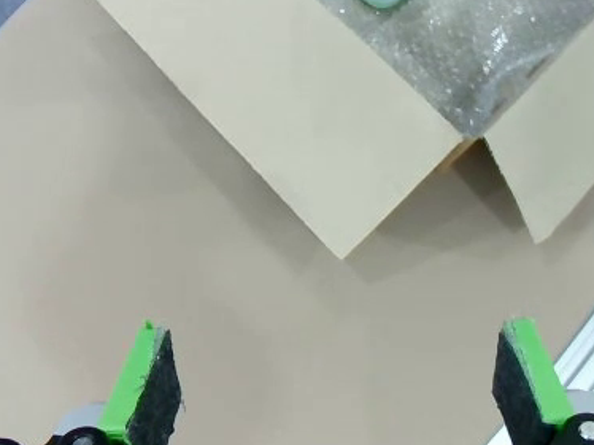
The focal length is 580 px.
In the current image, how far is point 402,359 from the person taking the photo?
1.499ft

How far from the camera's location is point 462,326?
0.46 meters

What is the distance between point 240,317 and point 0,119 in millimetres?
296

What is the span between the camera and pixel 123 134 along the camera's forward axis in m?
0.49

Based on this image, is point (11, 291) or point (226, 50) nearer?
point (226, 50)

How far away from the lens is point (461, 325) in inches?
18.03

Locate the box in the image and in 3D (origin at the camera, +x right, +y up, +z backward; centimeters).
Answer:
(329,139), at (2.3, 6.0, -41.1)

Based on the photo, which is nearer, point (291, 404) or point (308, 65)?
point (308, 65)

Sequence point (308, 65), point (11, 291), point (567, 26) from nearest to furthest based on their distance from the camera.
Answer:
point (308, 65) < point (567, 26) < point (11, 291)

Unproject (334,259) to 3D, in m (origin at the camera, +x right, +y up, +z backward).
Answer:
(0.030, -0.031, -0.469)

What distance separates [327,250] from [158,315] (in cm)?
15.2

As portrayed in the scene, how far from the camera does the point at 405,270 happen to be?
46.6 cm

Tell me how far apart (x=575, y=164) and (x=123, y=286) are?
383mm

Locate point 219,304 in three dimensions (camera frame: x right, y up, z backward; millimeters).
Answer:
(-63, -68, -468)

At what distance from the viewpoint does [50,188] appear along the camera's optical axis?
0.49m

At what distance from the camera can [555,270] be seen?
46.0cm

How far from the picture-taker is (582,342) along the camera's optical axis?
58.8 centimetres

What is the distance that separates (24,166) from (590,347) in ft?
2.04
